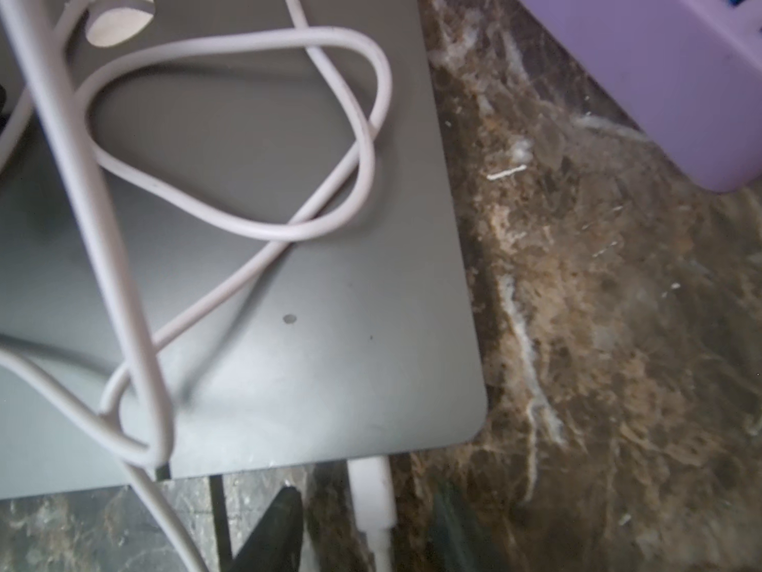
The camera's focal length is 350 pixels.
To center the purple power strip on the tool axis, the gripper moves 8.7 cm right and 9.6 cm up.
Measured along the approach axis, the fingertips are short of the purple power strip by 3.4 cm.
